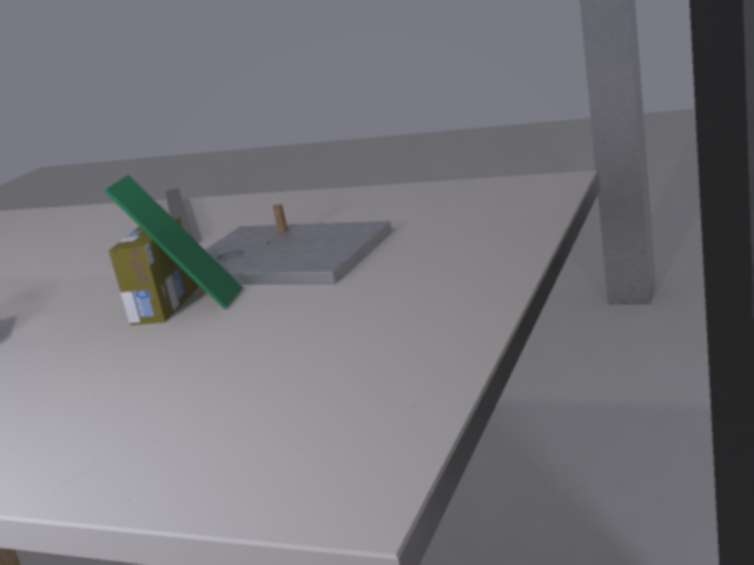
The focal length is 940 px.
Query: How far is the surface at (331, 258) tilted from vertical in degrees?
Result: 90
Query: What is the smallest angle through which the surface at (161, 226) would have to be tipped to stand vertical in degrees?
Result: 35
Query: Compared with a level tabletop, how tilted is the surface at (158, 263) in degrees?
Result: 90
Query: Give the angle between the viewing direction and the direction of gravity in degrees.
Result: 69
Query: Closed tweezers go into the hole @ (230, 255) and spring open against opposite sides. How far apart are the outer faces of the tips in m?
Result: 0.03
